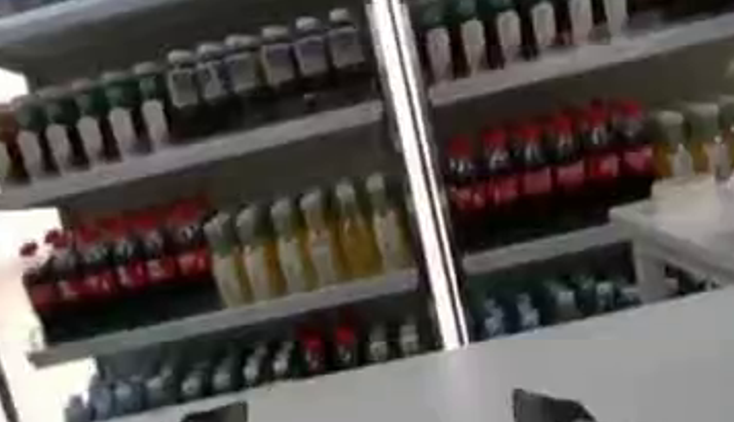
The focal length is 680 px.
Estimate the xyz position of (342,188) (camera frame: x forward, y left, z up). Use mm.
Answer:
(1474, 53, 46)

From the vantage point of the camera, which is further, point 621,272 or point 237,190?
point 237,190

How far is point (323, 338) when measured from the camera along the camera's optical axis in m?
1.510

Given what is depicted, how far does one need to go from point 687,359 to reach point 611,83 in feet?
4.234

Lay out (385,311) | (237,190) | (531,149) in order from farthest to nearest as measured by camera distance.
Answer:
(237,190), (385,311), (531,149)

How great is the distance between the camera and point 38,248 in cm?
158.7

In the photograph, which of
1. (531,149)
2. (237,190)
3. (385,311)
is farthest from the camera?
(237,190)

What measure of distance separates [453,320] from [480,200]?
0.858 ft

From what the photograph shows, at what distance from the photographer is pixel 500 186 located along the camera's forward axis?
142.6 centimetres

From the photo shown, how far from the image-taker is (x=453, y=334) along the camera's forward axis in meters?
1.327

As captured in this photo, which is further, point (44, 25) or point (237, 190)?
point (237, 190)

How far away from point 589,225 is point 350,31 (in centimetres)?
63.6

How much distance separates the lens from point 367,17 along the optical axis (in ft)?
4.229

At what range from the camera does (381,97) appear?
51.41 inches

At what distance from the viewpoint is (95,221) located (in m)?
1.692

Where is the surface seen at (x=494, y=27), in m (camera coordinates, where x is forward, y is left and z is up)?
(1.438, -0.263, 0.373)

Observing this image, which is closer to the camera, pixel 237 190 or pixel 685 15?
pixel 685 15

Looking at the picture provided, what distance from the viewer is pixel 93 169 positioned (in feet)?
4.824

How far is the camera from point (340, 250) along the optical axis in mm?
1455

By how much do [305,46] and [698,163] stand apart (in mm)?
845

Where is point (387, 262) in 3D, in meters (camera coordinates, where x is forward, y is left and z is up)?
(1.444, -0.044, -0.110)

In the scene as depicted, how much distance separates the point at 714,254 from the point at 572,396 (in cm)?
44.7

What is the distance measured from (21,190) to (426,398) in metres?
1.239
